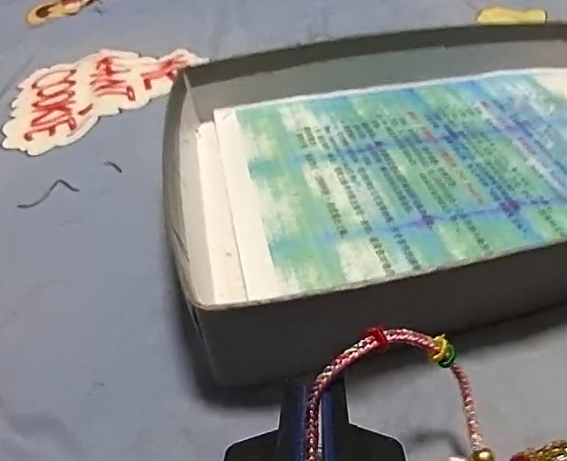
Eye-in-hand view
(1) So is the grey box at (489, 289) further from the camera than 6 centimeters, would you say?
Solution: Yes.
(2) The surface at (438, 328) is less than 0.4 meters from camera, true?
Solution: Yes.
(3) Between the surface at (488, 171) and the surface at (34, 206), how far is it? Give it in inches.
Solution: 8.7 inches.
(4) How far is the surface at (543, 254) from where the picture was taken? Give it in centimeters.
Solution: 14.5 centimeters.
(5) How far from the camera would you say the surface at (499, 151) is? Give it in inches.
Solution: 9.8 inches.
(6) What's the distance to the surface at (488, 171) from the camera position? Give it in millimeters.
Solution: 238 millimeters.
